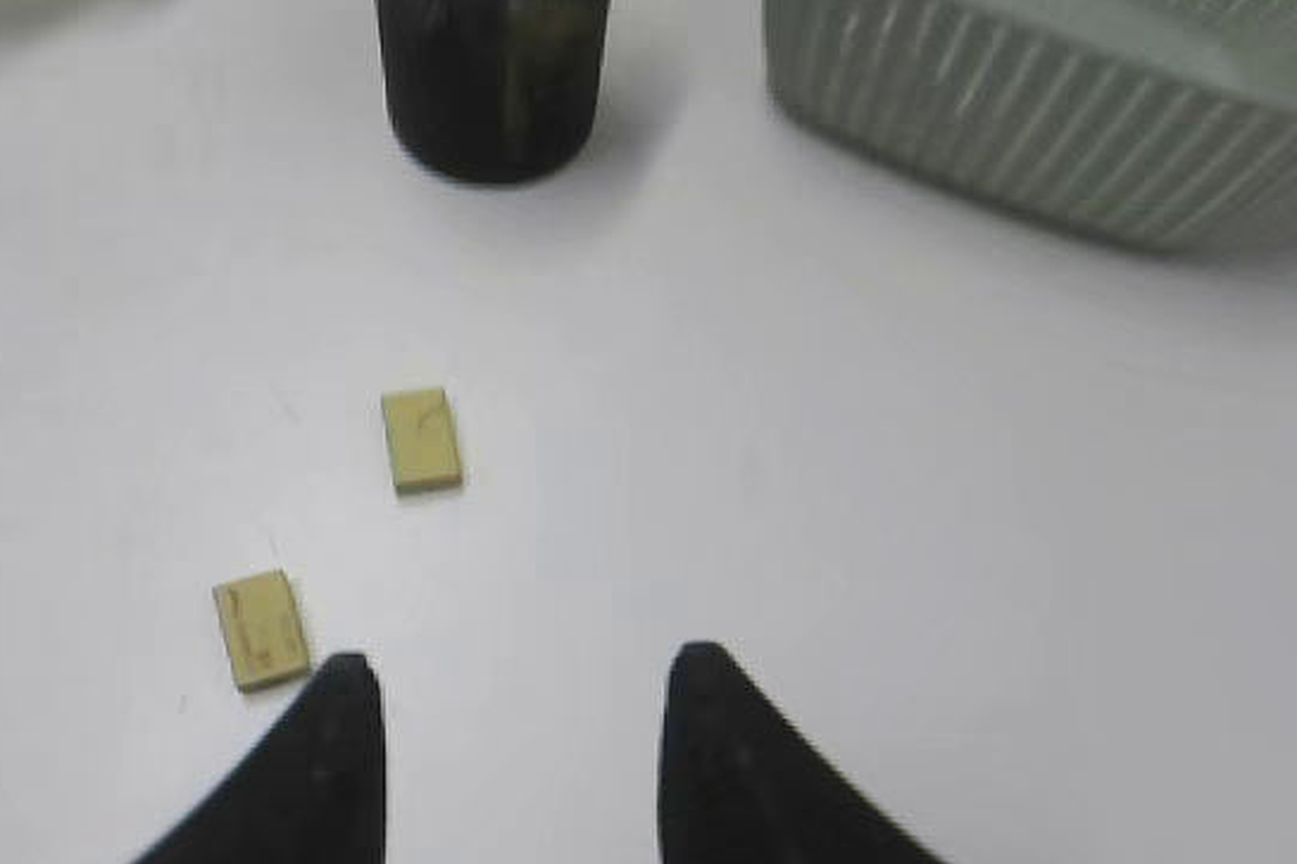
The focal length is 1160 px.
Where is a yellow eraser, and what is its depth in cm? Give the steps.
Location: (258, 608)
Opposite edges: (248, 580), (275, 681)
Size in the image = sqrt((275 - 248)^2 + (681 - 580)^2) = 105 px
Real size: about 3.2 cm
Distance = focal length * real size / size in the image = 1160 * 3.2 / 105 = 35.4 cm
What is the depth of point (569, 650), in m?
0.34
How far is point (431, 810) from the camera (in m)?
0.32
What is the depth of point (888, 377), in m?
0.39
